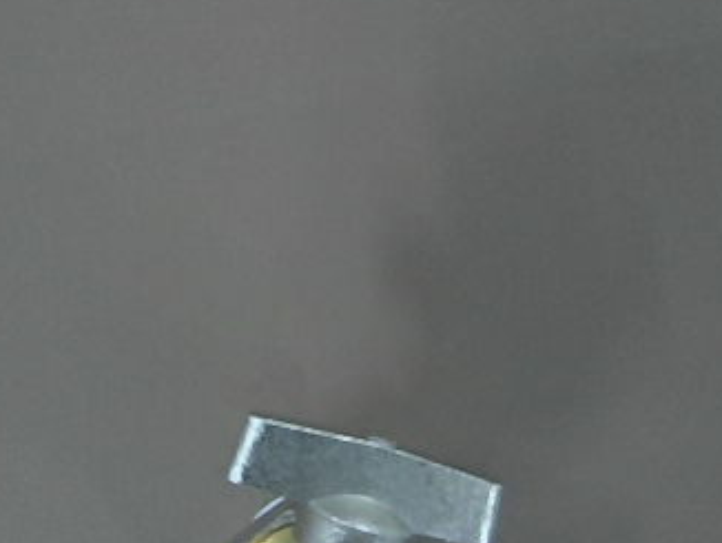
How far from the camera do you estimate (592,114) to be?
261mm

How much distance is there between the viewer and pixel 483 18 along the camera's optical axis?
0.260 meters

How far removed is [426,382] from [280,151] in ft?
0.217

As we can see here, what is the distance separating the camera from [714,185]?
0.262 meters

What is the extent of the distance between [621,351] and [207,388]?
10.1cm

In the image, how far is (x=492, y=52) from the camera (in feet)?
0.853

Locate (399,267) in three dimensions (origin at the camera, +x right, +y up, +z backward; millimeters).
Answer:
(9, 1, -263)

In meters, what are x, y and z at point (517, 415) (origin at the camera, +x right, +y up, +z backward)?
(0.038, -0.035, -0.265)

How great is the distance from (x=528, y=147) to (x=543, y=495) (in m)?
0.085

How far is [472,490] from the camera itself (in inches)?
8.77

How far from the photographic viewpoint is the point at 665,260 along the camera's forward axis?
26.3cm

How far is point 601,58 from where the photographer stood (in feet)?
0.854

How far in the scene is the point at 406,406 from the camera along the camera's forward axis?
264 mm

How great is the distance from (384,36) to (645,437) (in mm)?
116

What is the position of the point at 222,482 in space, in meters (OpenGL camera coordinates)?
(-0.033, -0.051, -0.265)

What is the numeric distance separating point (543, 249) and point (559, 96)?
0.037 metres

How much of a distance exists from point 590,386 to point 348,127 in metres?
0.086

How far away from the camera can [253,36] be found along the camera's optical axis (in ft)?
0.852
